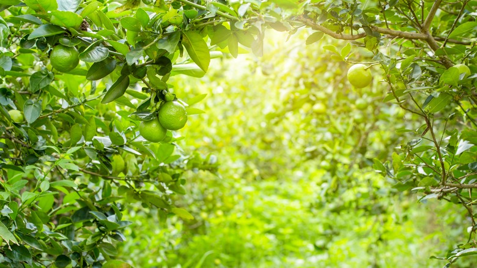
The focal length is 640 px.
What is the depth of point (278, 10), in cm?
94.6
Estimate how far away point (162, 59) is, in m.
0.991
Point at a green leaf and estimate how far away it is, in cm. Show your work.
Location: (197, 49)
Opposite edges: (186, 32), (207, 68)
Size in pixels = sqrt((207 - 186)^2 + (68 - 32)^2) = 42 px
Physical size ≈ 6.4 cm
Distance = focal length * physical size / size in pixels = 640 * 6.4 / 42 = 97.5 cm
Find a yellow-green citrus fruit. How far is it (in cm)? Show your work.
Location: (172, 115)
Opposite edges: (162, 104), (182, 127)
Size in pixels = sqrt((182 - 162)^2 + (127 - 104)^2) = 30 px
Physical size ≈ 4.7 cm
Distance = focal length * physical size / size in pixels = 640 * 4.7 / 30 = 100.3 cm
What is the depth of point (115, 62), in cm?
99.5
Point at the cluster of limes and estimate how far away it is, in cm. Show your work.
Location: (164, 122)
Opposite edges: (143, 137), (184, 107)
Size in pixels = sqrt((184 - 143)^2 + (137 - 107)^2) = 51 px
Physical size ≈ 8.0 cm
Distance = focal length * physical size / size in pixels = 640 * 8.0 / 51 = 100.4 cm
